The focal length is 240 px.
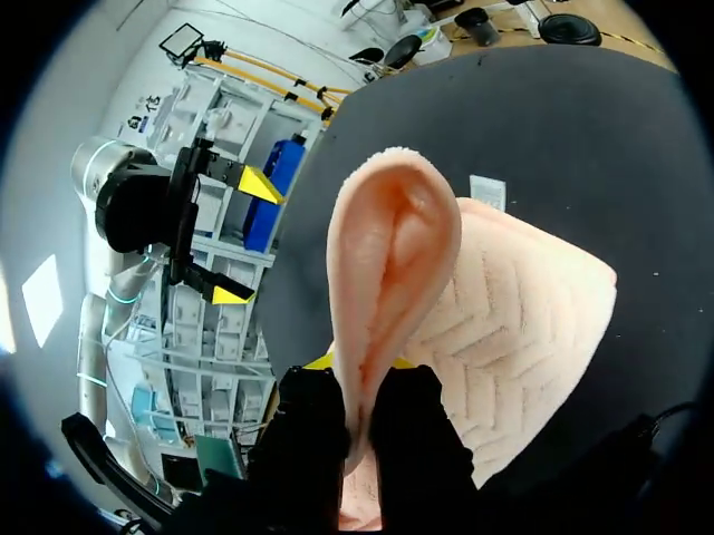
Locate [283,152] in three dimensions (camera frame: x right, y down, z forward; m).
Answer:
(-0.530, -0.763, 1.395)

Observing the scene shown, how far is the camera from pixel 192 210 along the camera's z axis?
16.8cm

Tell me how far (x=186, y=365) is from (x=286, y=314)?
2390 millimetres

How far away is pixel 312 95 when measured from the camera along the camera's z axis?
1.449 m

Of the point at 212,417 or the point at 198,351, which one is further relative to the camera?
the point at 212,417

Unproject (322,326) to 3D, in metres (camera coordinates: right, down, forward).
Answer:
(-0.058, 0.089, 0.334)

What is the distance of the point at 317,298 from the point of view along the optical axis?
36.4 cm

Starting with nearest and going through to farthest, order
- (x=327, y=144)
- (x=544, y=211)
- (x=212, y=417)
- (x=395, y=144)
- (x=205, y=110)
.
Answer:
(x=544, y=211) → (x=395, y=144) → (x=327, y=144) → (x=205, y=110) → (x=212, y=417)

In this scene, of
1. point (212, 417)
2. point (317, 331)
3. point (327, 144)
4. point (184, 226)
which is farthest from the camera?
point (212, 417)

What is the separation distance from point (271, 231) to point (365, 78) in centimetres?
168.8

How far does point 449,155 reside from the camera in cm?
21.3

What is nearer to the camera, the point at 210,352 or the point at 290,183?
the point at 290,183

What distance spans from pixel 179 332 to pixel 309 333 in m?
2.140

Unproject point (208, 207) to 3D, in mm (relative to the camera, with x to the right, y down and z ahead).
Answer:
(-1073, -398, 1345)

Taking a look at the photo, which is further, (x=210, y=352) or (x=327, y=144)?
(x=210, y=352)

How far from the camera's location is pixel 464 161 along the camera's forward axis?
0.648 feet

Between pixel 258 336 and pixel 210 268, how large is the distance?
100.6cm

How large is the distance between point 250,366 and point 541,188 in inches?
114.87

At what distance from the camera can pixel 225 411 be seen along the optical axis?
95.75 inches

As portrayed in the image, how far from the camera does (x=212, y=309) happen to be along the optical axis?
6.074 feet

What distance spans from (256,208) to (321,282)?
59.90 inches

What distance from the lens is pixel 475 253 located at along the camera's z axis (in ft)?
0.474

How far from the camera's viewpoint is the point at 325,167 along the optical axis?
18.04 inches
